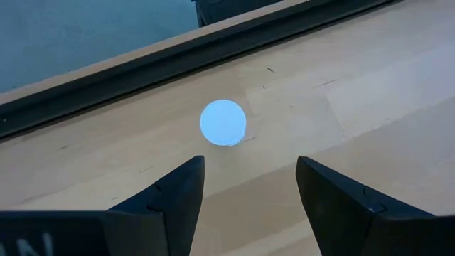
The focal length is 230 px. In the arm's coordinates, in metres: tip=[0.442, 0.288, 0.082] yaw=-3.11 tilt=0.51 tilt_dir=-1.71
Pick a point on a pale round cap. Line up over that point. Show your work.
Pale round cap: at (223, 122)
Going straight down, the gripper lands at: (232, 168)
Gap right in the image ≈ -0.011 m
Gap up in the image ≈ 0.026 m
Image right, in the arm's axes = (cos(yaw), sin(yaw)) = (cos(-3.11), sin(-3.11)) = (-1.000, -0.032)
Image up, in the arm's axes = (-sin(yaw), cos(yaw)) = (0.032, -1.000)
Move = gap right · image right + gap up · image up = -0.011 · (-1.000, -0.032) + 0.026 · (0.032, -1.000) = (0.012, -0.026) m
Goal = tip + move = (0.442, 0.288) + (0.012, -0.026) = (0.454, 0.262) m
Length of the move = √(0.012² + (-0.026)²) = 0.029 m
Lined up to begin with (within 0.02 m)? 0.029 ≥ 0.02, so no
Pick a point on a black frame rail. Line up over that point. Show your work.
Black frame rail: at (142, 67)
Going straight down, the gripper lands at: (232, 168)
Gap right in the image ≈ -0.072 m
Gap up in the image ≈ 0.077 m
Image right, in the arm's axes = (cos(yaw), sin(yaw)) = (cos(-3.11), sin(-3.11)) = (-1.000, -0.032)
Image up, in the arm's axes = (-sin(yaw), cos(yaw)) = (0.032, -1.000)
Move = gap right · image right + gap up · image up = -0.072 · (-1.000, -0.032) + 0.077 · (0.032, -1.000) = (0.074, -0.075) m
Goal = tip + move = (0.442, 0.288) + (0.074, -0.075) = (0.516, 0.213) m
Length of the move = √(0.074² + (-0.075)²) = 0.105 m
Lined up to begin with (within 0.02 m)? 0.105 ≥ 0.02, so no
